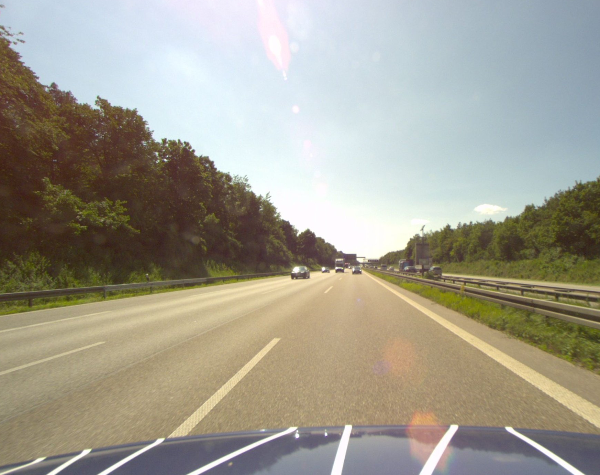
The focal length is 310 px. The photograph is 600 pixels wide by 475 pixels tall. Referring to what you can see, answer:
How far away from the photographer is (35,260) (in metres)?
21.3

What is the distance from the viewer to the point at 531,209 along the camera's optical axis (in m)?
59.9

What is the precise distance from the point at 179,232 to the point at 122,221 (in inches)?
599

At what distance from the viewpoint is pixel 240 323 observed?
31.7 ft

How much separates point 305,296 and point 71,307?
10.9 meters

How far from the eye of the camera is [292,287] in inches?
999

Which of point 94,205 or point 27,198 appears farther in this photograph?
point 94,205

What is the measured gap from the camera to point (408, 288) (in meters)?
17.9

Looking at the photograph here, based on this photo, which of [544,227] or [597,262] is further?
[544,227]

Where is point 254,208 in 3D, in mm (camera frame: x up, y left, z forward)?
(5512, 8577, 67348)

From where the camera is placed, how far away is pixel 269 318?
1036 cm

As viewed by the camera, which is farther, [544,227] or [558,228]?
[544,227]

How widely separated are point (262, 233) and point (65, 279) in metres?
51.4

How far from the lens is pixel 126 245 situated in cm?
3104

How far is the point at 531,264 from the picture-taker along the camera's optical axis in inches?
1754

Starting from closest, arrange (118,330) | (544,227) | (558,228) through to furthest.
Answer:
(118,330) → (558,228) → (544,227)

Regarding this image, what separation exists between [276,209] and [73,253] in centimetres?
5073

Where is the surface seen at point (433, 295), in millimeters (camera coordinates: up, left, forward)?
(-2535, -5894, 12766)

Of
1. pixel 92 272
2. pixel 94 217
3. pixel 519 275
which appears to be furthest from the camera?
pixel 519 275

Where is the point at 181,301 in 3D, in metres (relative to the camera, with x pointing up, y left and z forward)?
(-3.45, 6.09, 17.55)

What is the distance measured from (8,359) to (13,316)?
338 inches

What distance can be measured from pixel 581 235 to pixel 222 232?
2044 inches

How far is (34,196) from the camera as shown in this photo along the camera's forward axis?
953 inches
